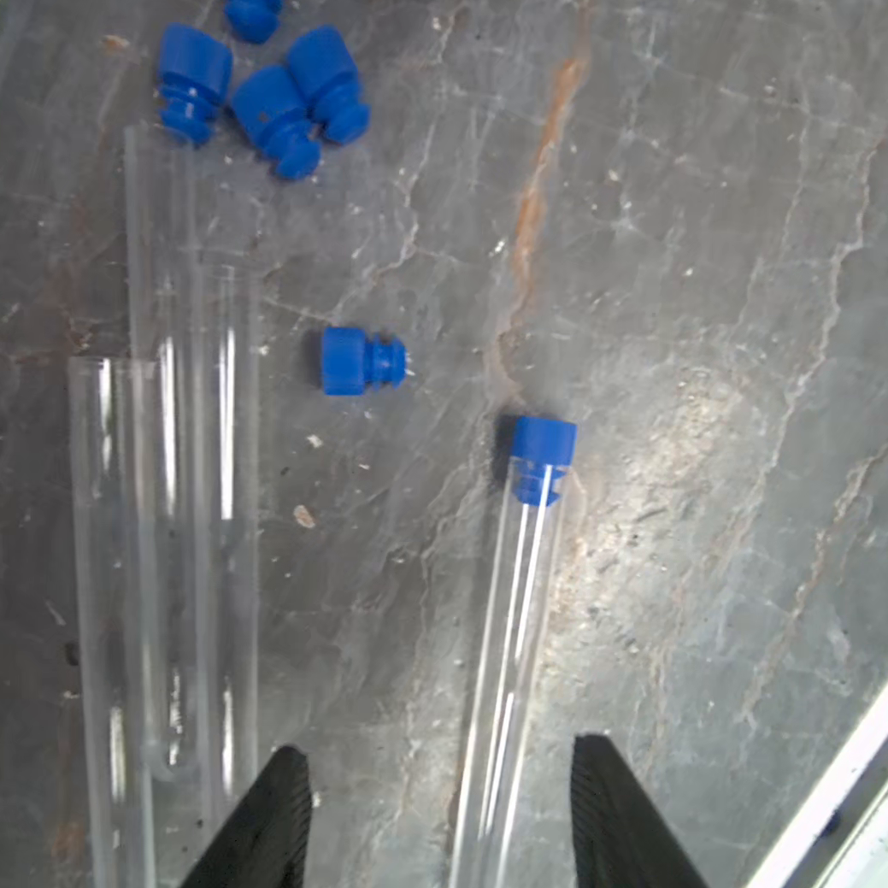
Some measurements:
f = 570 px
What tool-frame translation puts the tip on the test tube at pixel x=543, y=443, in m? 0.026 m to the right, 0.029 m up and 0.063 m forward from the fingertips.
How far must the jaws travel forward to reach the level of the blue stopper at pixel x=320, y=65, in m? Looks like 0.094 m.
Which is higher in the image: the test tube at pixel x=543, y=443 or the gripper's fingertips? The test tube at pixel x=543, y=443 is higher in the image.
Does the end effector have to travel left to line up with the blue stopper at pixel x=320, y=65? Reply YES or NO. YES
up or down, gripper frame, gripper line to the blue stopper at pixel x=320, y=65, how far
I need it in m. Target offset 0.104 m up.
